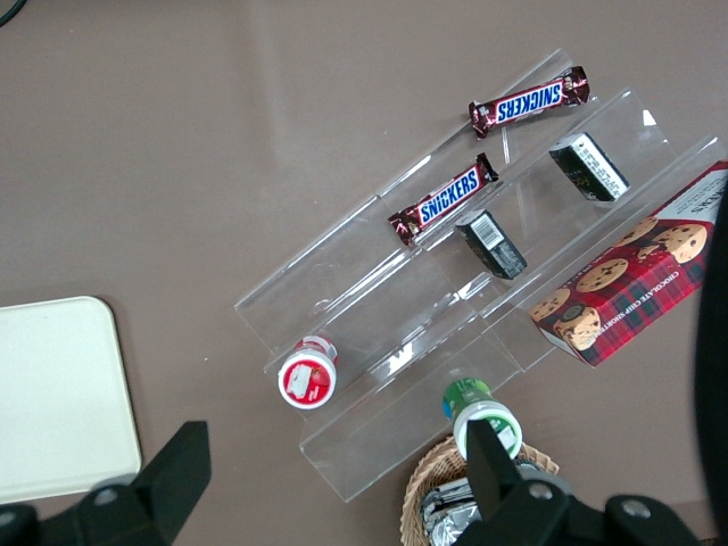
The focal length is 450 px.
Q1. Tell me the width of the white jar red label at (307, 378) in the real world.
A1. 5.5 cm

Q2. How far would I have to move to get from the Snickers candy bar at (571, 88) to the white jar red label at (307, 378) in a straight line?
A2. 43.0 cm

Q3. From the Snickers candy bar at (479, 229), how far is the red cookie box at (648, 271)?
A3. 14.3 cm

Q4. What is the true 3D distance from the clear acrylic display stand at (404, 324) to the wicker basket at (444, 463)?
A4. 19.3 cm

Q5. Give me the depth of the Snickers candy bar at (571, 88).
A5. 51.3 cm

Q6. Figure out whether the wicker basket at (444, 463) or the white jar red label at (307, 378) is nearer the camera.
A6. the white jar red label

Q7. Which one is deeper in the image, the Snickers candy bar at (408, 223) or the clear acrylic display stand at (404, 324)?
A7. the clear acrylic display stand

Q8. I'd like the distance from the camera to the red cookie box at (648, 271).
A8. 37.7 cm

